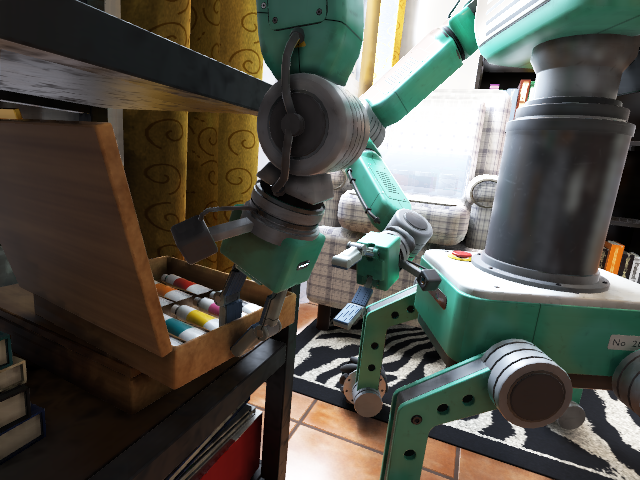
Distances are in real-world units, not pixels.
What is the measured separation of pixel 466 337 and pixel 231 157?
0.52 m

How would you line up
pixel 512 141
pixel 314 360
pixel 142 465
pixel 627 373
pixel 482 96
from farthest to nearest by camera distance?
1. pixel 482 96
2. pixel 314 360
3. pixel 512 141
4. pixel 627 373
5. pixel 142 465

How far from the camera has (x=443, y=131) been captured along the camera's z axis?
144.6 centimetres

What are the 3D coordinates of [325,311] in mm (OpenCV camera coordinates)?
(18, 232, 1224)

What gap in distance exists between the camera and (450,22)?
2.509 feet

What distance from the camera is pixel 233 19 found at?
68.6cm

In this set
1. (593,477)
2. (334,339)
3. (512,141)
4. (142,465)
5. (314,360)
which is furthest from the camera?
(334,339)

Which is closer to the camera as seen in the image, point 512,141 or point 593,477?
point 512,141

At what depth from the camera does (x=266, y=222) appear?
0.982ft

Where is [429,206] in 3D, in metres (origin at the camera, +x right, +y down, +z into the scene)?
(0.292, -0.089, 1.005)

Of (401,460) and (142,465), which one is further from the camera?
(401,460)

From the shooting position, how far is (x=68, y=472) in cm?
28.8

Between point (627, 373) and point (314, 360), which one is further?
point (314, 360)

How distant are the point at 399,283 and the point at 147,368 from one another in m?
0.83

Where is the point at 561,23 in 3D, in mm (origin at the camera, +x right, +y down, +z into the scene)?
(299, -268, 467)

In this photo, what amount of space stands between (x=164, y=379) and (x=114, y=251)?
0.401 feet

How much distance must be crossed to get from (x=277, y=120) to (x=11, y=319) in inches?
15.75

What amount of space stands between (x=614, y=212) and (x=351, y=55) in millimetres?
2013

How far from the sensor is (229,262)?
0.78 m

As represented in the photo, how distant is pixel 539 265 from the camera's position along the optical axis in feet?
1.78

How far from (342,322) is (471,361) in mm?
180

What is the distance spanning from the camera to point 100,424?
0.34 metres

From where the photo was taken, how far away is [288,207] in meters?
0.29
